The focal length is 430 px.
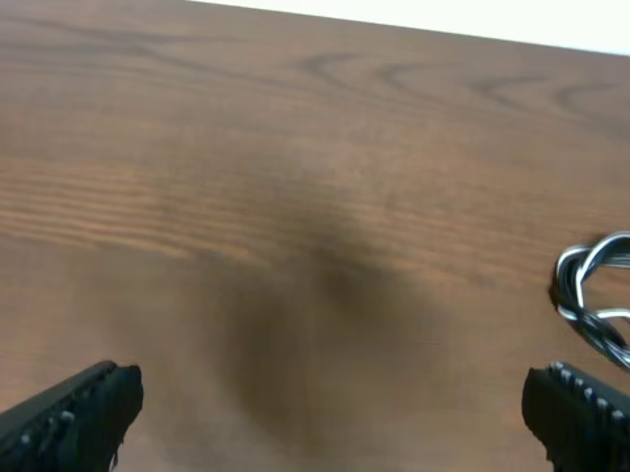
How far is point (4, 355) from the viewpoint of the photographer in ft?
0.97

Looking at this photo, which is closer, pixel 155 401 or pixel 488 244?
pixel 155 401

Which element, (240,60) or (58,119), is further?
(240,60)

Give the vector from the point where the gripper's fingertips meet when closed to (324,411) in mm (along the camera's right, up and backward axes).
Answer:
(3, -85, -193)

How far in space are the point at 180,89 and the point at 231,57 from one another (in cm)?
7.4

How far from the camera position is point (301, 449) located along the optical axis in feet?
0.90

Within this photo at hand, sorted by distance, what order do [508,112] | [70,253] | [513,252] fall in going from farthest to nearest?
[508,112] > [513,252] > [70,253]

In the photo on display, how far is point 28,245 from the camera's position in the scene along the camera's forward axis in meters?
0.34

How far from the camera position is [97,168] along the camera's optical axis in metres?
0.38

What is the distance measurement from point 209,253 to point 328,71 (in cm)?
25.4

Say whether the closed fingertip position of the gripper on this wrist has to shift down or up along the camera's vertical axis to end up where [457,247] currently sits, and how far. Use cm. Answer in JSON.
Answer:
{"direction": "up", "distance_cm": 2.4}

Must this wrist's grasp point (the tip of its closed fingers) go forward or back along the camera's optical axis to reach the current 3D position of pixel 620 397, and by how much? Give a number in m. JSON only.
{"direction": "back", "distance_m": 0.023}

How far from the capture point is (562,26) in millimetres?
503

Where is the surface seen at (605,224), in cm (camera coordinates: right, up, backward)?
(27.1, 1.0, -38.2)

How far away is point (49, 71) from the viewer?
1.465ft

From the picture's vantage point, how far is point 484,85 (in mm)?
475

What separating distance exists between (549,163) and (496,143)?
5.5 cm

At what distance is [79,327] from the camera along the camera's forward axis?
31.0 cm

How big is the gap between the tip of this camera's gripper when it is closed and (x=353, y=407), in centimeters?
21.4

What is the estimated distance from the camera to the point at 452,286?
342 millimetres

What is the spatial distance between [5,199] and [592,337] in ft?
1.58

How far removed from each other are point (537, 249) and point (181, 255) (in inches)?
11.87

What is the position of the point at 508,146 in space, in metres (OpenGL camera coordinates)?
(0.199, 0.092, -0.428)

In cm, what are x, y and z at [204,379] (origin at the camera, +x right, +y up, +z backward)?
(-7.6, -9.9, -29.5)

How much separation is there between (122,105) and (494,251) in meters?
0.38

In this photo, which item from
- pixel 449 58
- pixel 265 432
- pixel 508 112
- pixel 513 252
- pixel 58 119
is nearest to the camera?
pixel 265 432
